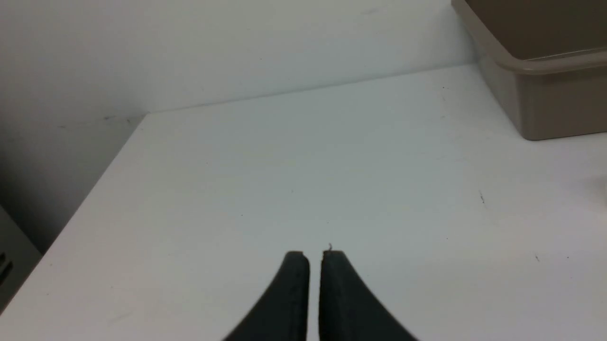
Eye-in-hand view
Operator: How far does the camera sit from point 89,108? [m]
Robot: 0.600 meters
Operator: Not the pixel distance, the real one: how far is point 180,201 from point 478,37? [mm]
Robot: 319 millimeters
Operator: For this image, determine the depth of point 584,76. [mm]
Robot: 337 millimeters
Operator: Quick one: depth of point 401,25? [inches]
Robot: 20.4 inches
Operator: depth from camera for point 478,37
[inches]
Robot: 15.3 inches
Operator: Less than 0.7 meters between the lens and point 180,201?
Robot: yes
